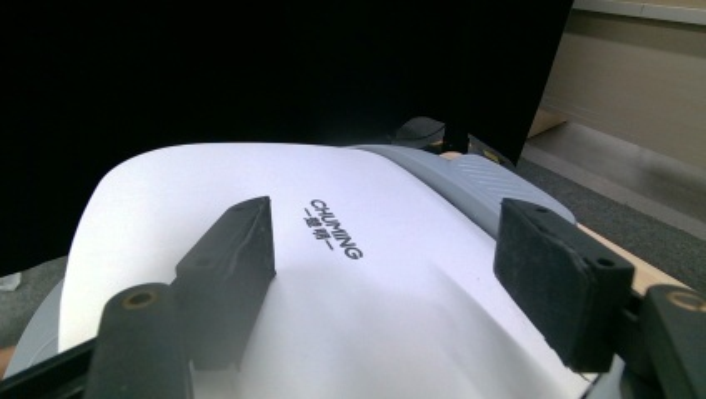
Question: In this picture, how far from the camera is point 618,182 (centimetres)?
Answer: About 164.4 centimetres

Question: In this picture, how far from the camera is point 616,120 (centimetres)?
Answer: About 144.5 centimetres

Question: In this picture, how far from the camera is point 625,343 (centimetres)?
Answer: About 6.3 centimetres

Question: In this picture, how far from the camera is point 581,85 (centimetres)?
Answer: About 150.5 centimetres

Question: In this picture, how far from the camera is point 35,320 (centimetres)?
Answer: About 14.2 centimetres

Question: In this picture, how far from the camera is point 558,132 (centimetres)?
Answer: About 204.3 centimetres

